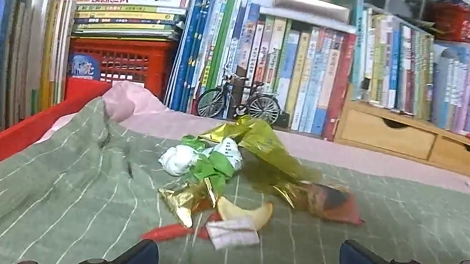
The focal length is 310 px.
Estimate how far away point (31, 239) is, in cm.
20.5
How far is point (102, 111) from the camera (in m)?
0.388
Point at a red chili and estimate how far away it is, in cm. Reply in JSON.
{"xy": [165, 232], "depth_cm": 25.2}
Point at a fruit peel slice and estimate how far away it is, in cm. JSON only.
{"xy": [254, 214], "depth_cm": 29.3}
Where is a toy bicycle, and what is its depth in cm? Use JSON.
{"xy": [238, 102], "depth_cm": 63.0}
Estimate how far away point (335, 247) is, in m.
0.294
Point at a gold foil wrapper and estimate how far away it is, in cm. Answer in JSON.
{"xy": [253, 142], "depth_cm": 32.2}
